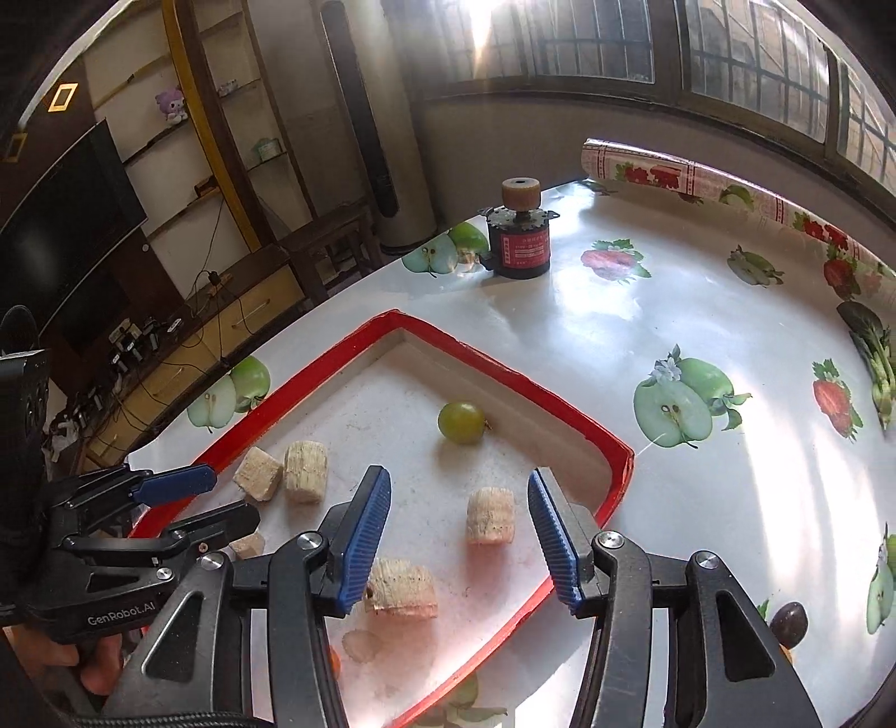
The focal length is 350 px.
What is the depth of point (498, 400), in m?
0.22
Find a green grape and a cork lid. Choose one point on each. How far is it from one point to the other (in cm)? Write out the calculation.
Green grape: at (462, 420), depth ≈ 19.5 cm
Cork lid: at (521, 193), depth ≈ 25.1 cm
Gap in the image plane ≈ 18.6 cm
Depth gap = 25.1 − 19.5 = 5.6 cm
Straight-line distance = √(gap in the image plane² + depth gap²) = √(18.6² + 5.6²) = 19.4 cm
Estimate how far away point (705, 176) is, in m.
0.28
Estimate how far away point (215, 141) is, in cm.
107.7
